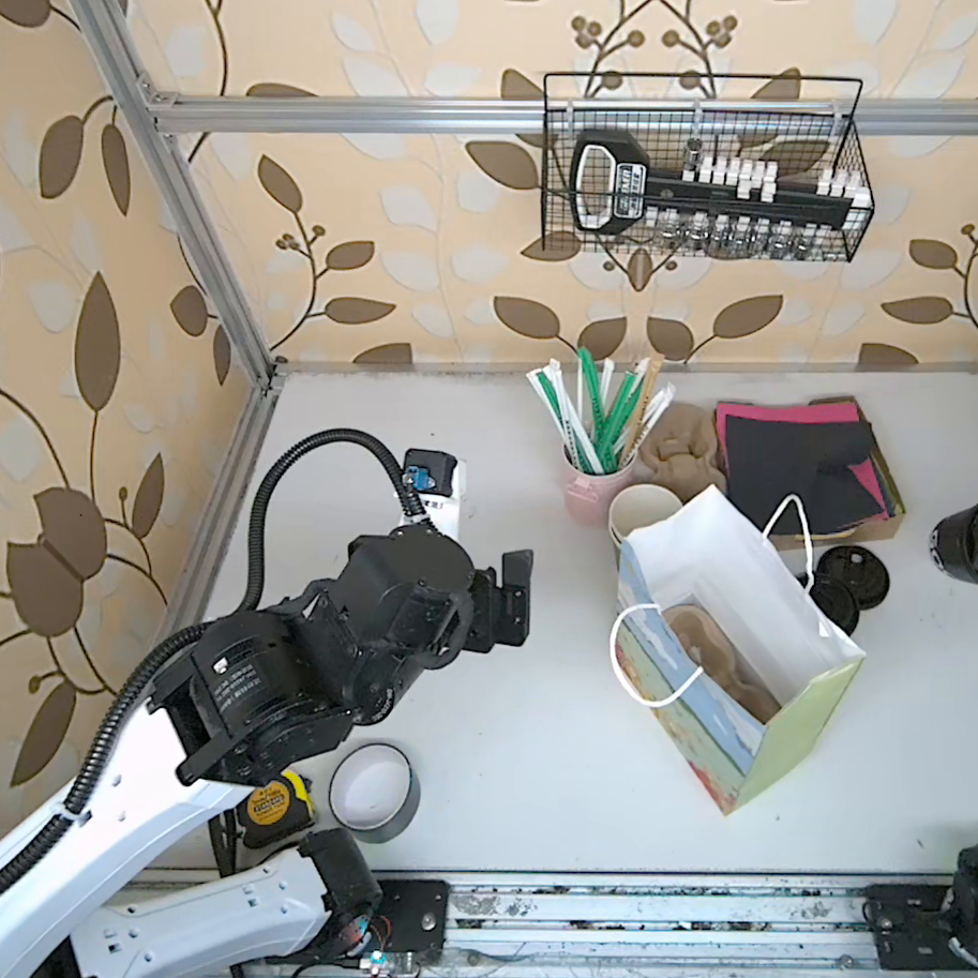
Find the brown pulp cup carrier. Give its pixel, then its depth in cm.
(709, 645), 90.5 cm
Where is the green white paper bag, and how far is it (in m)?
(742, 661), 0.876 m
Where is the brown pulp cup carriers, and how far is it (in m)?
(682, 457), 1.048 m
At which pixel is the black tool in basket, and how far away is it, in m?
(612, 185), 0.857 m
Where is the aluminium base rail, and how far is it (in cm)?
(423, 926), 75.0 cm
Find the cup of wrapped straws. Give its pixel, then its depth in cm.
(599, 416), 99.1 cm
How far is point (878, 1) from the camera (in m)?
0.85
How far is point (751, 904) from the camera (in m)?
0.77
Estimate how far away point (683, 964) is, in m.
0.74
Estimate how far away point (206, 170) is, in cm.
100.8
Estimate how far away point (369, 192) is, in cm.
102.4
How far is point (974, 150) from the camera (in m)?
0.97
